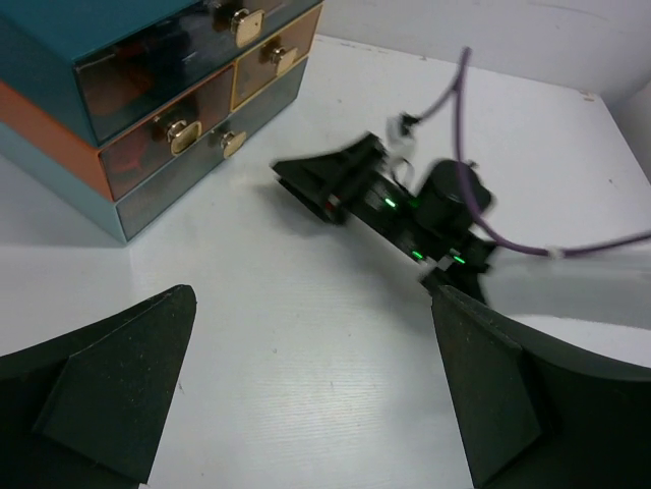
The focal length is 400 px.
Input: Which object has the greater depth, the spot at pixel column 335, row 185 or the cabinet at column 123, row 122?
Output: The spot at pixel column 335, row 185
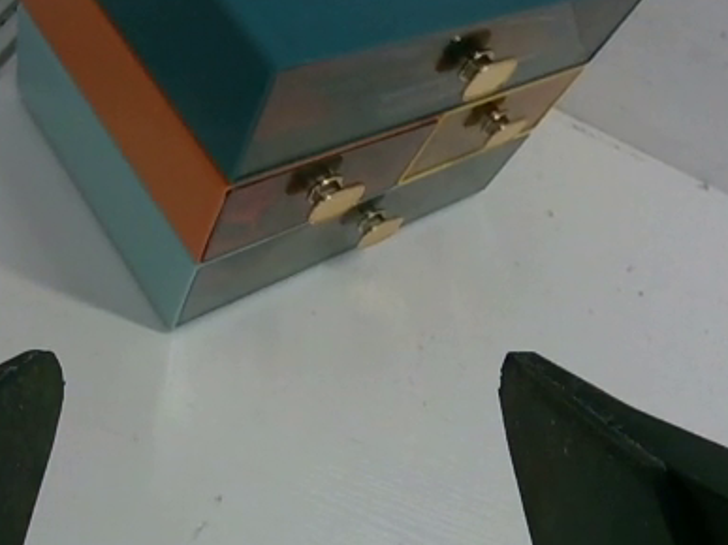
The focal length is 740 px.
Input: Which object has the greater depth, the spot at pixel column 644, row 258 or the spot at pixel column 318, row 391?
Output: The spot at pixel column 644, row 258
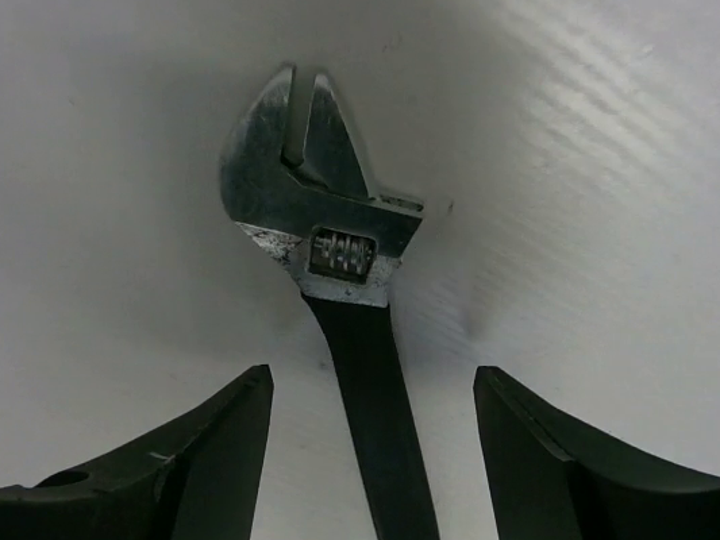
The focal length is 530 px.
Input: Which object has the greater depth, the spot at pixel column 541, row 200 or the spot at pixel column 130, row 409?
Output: The spot at pixel column 130, row 409
